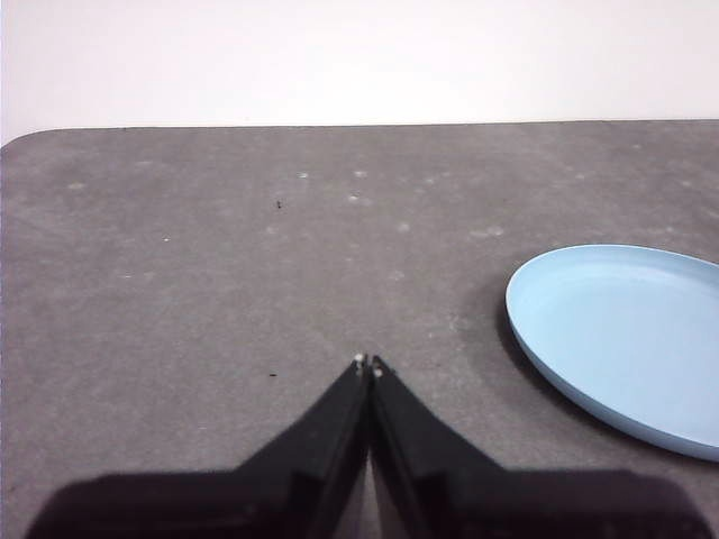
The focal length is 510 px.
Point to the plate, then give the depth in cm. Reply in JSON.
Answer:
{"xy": [630, 337], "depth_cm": 33.6}

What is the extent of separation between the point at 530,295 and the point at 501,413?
11.0cm

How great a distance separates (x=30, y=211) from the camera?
47.4cm

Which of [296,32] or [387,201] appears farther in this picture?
[296,32]

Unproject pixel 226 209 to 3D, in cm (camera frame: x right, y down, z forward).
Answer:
(-13.7, -5.9, 49.4)

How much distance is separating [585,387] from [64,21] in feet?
2.355

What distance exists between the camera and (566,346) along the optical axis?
0.326m

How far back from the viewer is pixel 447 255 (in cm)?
43.4

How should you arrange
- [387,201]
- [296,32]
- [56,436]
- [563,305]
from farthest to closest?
[296,32] > [387,201] > [563,305] > [56,436]

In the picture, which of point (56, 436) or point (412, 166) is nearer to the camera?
point (56, 436)

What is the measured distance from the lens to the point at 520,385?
301 millimetres

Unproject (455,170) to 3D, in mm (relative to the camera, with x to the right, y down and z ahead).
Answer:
(104, -120, 608)

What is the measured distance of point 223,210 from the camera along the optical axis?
492mm

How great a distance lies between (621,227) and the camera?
0.490 meters

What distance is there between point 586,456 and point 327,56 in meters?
0.613

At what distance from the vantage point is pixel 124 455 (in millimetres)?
251

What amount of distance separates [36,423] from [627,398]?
319 mm

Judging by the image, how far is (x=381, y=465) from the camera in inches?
4.02
